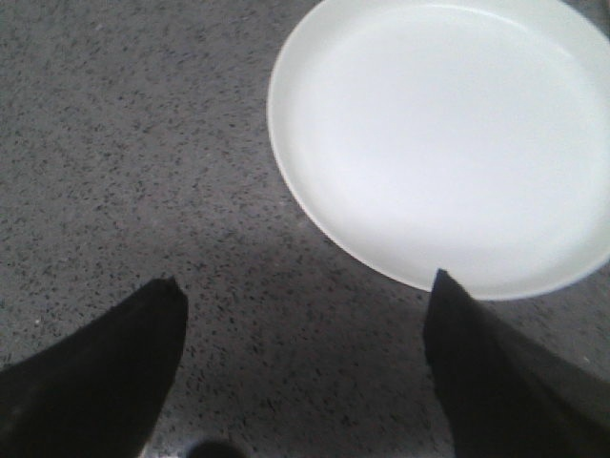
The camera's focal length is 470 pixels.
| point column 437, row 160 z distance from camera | 24.6 cm |
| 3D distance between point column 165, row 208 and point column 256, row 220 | 4.8 cm |
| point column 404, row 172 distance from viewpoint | 24.4 cm |
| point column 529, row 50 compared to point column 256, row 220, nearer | point column 256, row 220 |
